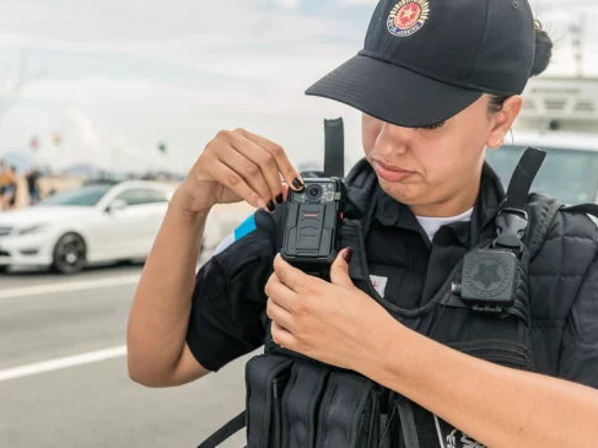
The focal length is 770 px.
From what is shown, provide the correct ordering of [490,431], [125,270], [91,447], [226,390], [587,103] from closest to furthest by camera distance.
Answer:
[490,431], [91,447], [226,390], [587,103], [125,270]

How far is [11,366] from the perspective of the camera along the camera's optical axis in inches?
234

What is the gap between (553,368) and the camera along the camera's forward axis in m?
1.37

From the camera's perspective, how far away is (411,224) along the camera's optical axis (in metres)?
1.52

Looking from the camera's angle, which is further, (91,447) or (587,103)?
(587,103)

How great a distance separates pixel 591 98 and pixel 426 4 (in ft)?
26.1

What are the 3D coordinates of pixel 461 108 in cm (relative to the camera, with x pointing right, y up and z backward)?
(29, 21, -139)

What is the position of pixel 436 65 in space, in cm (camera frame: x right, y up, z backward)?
(25, 29, -139)

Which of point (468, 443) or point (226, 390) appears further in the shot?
point (226, 390)

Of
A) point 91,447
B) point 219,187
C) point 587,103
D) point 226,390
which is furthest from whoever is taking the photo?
point 587,103

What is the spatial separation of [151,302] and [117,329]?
617 cm

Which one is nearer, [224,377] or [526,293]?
[526,293]

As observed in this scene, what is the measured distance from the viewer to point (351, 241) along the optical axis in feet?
4.81

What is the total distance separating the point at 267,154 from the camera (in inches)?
54.9

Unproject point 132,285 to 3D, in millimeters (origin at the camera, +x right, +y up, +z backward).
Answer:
(-2264, -833, -10437)

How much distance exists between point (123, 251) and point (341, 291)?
37.1 feet

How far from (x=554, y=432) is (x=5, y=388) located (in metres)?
4.91

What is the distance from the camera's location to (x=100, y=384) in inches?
219

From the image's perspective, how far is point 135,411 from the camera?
4.95 m

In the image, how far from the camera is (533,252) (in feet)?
4.64

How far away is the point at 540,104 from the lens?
875 cm

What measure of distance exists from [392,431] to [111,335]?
618cm

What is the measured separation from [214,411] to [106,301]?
4421 millimetres
